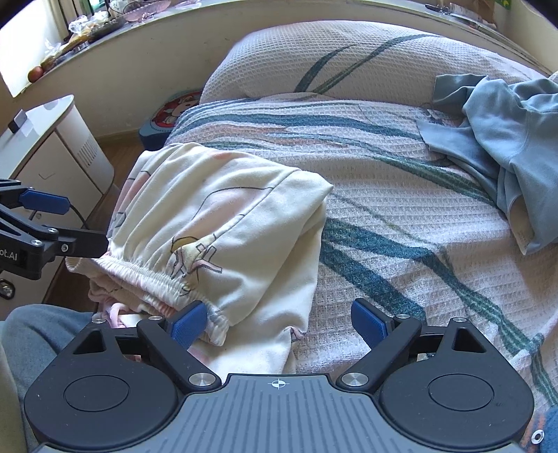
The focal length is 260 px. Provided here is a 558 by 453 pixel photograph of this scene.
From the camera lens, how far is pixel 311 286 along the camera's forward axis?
6.74 inches

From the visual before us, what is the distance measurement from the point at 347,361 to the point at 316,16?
736 mm

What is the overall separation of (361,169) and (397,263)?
0.100 m

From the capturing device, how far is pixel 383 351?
6.5 cm

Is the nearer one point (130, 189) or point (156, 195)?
point (156, 195)

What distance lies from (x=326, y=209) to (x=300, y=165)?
0.166ft

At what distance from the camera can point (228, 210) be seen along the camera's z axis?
0.180 meters

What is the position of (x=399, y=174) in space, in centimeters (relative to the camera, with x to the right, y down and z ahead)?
(12.0, -6.1, 23.6)

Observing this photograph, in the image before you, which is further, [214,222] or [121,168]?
[121,168]

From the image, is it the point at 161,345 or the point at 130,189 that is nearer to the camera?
the point at 161,345

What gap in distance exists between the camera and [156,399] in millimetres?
44

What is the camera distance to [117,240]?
0.633 ft

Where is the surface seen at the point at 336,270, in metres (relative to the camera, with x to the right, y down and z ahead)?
(0.043, 0.027, 0.192)

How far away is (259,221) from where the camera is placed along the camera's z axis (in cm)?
17.3

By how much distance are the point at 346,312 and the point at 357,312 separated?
0.064 meters

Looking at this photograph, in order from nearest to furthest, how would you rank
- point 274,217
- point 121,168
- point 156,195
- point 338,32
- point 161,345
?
point 161,345
point 274,217
point 156,195
point 338,32
point 121,168

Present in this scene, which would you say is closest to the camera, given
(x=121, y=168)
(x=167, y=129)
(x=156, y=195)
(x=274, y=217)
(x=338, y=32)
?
(x=274, y=217)

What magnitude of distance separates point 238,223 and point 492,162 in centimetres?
32.1

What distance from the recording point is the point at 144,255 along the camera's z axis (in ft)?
0.577

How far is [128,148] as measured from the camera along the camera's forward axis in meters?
0.958

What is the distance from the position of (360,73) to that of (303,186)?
11.19 inches

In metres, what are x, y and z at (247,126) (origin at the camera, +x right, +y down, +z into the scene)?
(-0.040, -0.132, 0.295)

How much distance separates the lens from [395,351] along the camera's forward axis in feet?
0.210
